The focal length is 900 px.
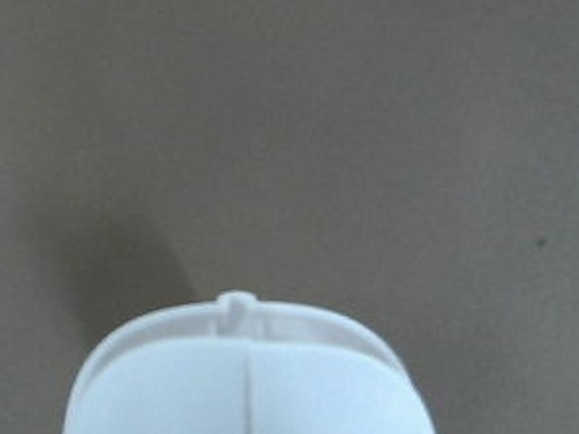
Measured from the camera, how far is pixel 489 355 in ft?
0.617

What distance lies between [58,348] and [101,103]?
0.047 m

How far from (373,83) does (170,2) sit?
0.135 ft

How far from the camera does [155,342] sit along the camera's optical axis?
0.127 metres

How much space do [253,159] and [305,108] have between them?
0.044 feet

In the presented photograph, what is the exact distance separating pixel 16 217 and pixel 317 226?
57mm

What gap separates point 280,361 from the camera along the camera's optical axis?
4.98 inches

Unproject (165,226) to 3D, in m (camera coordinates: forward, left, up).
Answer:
(0.168, 0.023, -0.002)

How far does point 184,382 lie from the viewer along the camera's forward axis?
0.125 m

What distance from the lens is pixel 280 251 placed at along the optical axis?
0.174 m

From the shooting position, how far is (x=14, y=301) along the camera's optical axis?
0.164 meters

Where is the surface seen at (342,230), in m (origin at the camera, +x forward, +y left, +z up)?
(0.176, -0.010, -0.002)

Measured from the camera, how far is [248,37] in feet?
0.534

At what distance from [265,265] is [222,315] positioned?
3.9cm

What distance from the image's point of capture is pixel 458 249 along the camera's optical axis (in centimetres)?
18.2

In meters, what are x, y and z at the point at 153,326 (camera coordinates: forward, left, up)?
(0.133, 0.020, -0.016)

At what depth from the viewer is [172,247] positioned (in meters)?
0.169

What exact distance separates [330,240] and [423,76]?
0.036 meters
